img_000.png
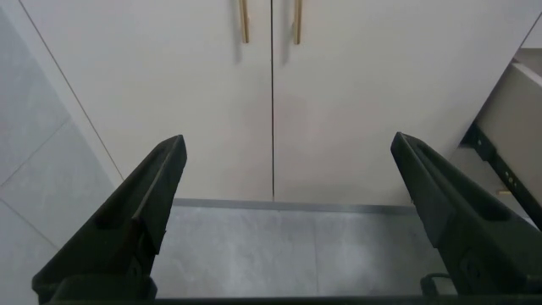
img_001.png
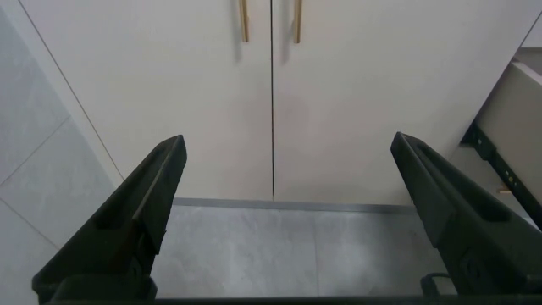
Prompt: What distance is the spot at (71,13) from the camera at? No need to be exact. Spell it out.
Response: Four hundred twenty-three millimetres

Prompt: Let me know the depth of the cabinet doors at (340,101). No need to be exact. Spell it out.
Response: Five hundred two millimetres

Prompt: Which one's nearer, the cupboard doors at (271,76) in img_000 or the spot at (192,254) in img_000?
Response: The cupboard doors at (271,76) in img_000

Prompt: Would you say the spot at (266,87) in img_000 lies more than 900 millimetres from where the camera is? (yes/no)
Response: No

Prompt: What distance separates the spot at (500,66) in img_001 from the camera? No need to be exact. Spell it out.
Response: Four hundred thirty-six millimetres

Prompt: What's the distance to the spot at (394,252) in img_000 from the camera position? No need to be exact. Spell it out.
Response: Seven hundred thirty-one millimetres

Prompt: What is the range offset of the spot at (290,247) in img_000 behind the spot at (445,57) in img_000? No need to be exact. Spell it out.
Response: Three hundred twenty-six millimetres

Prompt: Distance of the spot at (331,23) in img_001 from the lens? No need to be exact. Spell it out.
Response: Four hundred seven millimetres

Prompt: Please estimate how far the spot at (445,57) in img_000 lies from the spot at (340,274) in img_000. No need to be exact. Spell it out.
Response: Five hundred forty-two millimetres

